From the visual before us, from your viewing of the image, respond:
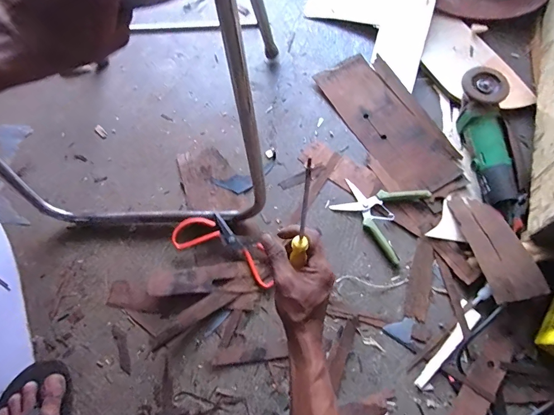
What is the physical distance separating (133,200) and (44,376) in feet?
1.072

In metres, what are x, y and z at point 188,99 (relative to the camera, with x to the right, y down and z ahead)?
(-0.198, -0.244, 0.809)

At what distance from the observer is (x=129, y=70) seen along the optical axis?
852 millimetres

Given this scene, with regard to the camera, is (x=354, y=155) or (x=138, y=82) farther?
(x=138, y=82)

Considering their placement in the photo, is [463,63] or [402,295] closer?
[402,295]

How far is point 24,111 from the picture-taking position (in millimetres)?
798

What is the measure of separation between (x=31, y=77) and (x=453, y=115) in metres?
0.721

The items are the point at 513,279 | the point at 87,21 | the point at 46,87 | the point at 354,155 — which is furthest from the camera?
the point at 46,87

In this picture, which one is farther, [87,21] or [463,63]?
[463,63]

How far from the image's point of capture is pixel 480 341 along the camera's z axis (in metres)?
0.550

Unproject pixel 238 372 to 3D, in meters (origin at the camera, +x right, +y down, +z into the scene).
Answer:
(-0.062, 0.268, 0.564)

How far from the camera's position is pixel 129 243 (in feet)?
2.182

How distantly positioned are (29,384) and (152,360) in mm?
187

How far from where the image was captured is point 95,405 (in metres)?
0.565

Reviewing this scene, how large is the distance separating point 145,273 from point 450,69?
2.471 feet

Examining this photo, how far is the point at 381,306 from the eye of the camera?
0.587m

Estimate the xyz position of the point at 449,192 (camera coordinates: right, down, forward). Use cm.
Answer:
(32.6, -2.8, 64.9)

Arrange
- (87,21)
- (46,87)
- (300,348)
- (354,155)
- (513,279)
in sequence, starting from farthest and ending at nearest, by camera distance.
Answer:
(46,87)
(354,155)
(513,279)
(300,348)
(87,21)

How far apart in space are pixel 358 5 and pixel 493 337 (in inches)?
30.76

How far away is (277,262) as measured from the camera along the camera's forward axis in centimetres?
41.9

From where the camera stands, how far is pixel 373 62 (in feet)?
2.591

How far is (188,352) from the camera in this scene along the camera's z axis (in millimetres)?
584

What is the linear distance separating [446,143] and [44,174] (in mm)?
828
